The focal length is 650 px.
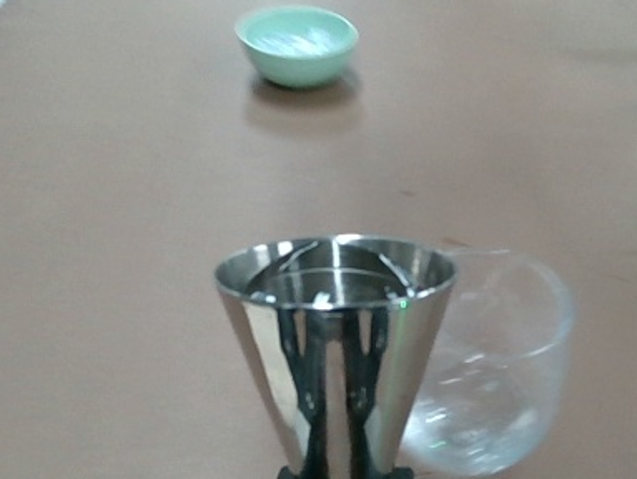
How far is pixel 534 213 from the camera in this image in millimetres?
599

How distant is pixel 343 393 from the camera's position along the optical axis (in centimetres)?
10.9

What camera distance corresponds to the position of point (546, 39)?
89.9cm

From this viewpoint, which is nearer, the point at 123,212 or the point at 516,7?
the point at 123,212

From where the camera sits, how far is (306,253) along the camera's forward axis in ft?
0.460

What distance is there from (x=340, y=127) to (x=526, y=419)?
50.5cm

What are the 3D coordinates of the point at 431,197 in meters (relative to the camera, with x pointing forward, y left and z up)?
(0.621, -0.110, 0.041)

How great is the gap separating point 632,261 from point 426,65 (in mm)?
400

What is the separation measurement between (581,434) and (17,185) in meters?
0.542

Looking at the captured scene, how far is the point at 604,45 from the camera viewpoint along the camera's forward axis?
887 millimetres

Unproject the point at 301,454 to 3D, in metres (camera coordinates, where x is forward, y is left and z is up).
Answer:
(0.121, 0.003, -0.041)

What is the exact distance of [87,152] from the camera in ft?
2.243

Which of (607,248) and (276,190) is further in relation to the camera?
(276,190)

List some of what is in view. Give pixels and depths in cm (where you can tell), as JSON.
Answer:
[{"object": "steel jigger", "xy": [335, 353], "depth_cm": 10.5}, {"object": "clear stemmed glass", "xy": [488, 371]}]

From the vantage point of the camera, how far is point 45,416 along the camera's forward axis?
1.443 ft

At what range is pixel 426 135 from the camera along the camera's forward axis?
706 millimetres

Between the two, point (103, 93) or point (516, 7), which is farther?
point (516, 7)

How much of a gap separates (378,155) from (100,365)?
0.346 m
